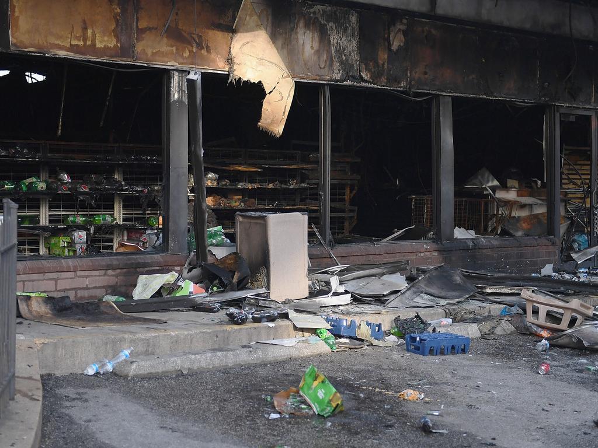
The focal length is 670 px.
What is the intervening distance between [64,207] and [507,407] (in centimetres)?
843

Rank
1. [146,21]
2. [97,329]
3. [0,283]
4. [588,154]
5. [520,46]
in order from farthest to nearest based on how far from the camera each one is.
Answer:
[588,154] → [520,46] → [146,21] → [97,329] → [0,283]

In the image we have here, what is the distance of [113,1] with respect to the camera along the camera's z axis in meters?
7.83

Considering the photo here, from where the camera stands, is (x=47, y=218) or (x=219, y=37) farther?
(x=47, y=218)

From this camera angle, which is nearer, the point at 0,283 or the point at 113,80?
the point at 0,283

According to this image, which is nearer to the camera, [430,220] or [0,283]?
[0,283]

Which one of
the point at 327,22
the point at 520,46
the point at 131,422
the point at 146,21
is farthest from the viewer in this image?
the point at 520,46

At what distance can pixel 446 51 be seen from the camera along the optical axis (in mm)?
10664

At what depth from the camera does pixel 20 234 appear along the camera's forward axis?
10.8 metres

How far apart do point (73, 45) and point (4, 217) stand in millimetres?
4188

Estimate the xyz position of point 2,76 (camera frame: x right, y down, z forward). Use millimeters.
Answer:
(-5092, -2529, 11539)

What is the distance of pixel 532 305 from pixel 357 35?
4506 millimetres

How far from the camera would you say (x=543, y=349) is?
24.4 feet

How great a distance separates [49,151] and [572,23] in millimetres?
9182

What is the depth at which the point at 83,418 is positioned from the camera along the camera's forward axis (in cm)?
463

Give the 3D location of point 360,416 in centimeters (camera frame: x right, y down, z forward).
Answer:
(45, 141, 493)

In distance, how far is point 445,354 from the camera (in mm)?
7023

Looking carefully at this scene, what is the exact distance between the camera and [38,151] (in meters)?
10.7

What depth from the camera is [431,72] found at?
34.6 ft

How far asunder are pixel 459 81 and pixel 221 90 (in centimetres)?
460

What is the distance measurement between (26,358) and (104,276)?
2.61 m

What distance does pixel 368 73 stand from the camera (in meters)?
9.93

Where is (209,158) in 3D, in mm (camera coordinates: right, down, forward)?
(-1630, -1202, 12312)
